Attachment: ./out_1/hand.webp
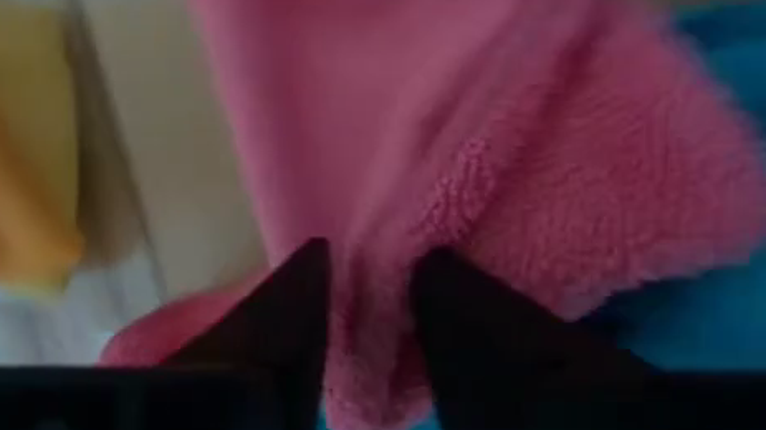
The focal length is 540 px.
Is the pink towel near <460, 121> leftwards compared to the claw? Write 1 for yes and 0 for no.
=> 0
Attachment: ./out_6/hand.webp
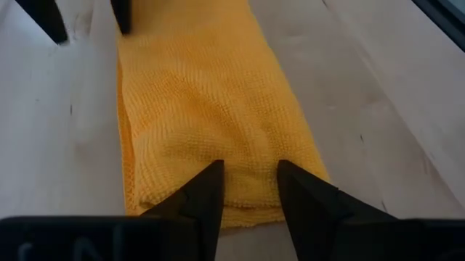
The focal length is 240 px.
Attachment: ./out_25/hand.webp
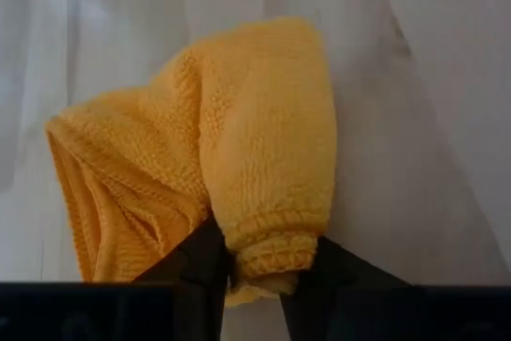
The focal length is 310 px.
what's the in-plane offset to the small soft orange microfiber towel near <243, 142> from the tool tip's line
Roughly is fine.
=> 0.01 m left; 0.03 m up
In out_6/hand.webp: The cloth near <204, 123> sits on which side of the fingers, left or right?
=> Left
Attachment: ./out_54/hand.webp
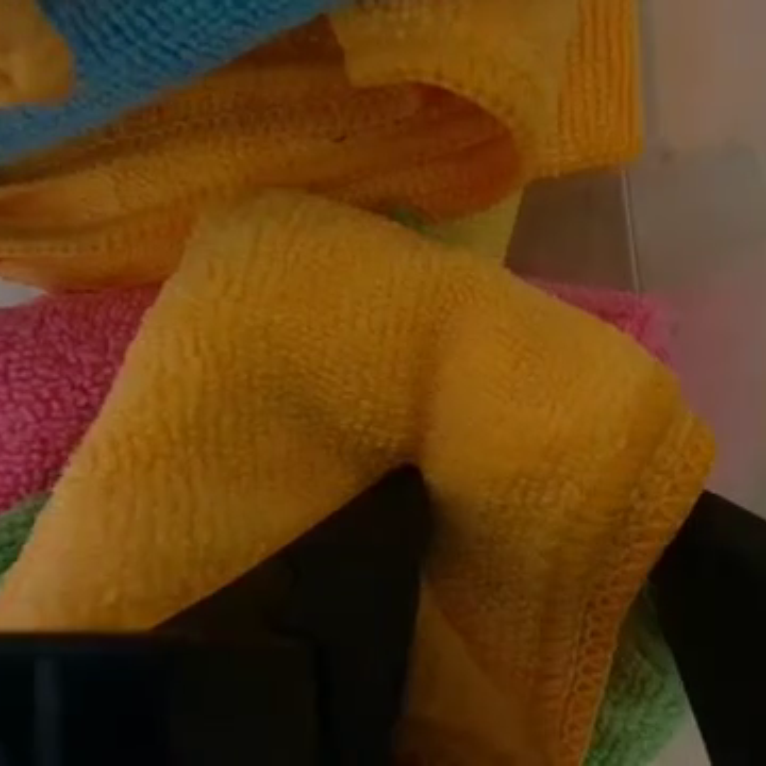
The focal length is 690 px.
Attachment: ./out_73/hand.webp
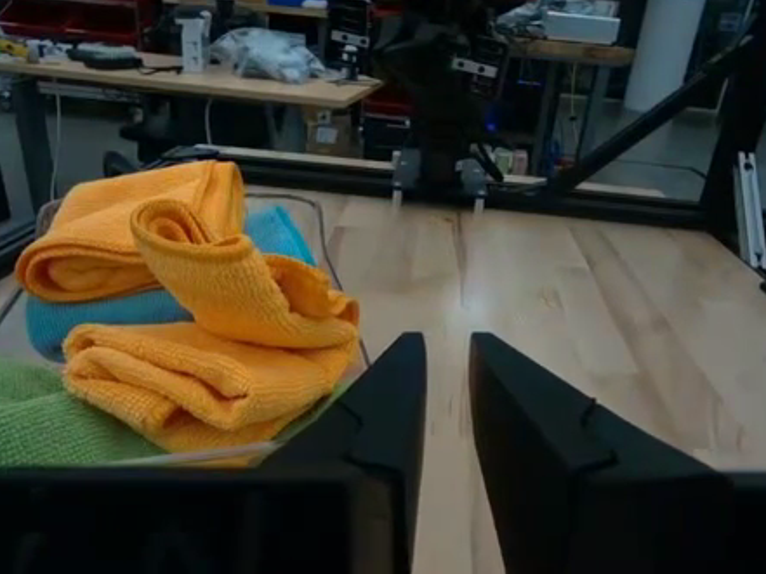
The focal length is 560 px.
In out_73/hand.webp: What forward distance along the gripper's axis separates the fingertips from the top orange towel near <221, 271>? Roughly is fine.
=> Approximately 0.10 m
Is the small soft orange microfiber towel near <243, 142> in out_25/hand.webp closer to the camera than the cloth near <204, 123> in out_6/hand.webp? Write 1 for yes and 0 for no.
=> 1
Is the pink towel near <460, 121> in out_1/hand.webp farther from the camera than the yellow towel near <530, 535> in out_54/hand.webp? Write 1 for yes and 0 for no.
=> 1
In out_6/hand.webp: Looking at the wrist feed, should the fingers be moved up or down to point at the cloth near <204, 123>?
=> Up
